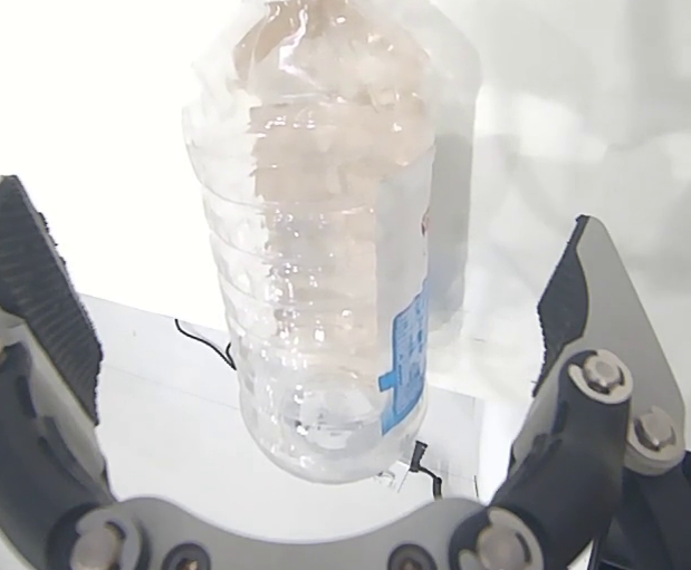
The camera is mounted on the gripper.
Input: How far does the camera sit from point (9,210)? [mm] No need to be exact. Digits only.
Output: 102
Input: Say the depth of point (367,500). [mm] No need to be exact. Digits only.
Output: 1485
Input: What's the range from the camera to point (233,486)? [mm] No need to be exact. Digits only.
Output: 1723
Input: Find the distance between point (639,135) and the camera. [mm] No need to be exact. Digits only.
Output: 143
